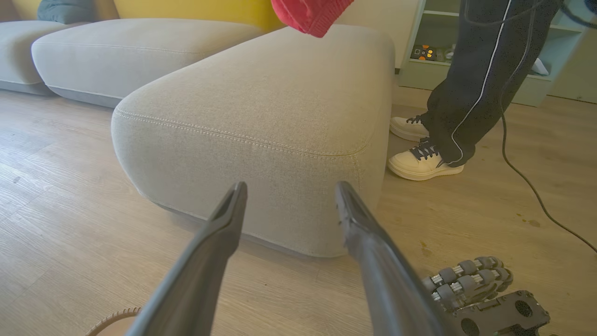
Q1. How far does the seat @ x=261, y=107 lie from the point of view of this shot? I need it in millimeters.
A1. Roughly 397 mm from the viewpoint.

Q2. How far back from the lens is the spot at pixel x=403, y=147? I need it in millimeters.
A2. About 959 mm from the camera.

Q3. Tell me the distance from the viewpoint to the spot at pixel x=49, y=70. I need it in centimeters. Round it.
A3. 102 cm from the camera.

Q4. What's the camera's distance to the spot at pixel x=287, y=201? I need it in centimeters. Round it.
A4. It's 38 cm away.

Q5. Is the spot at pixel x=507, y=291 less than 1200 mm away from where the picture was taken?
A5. yes

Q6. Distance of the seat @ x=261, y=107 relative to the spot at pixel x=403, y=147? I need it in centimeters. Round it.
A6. Approximately 76 cm.

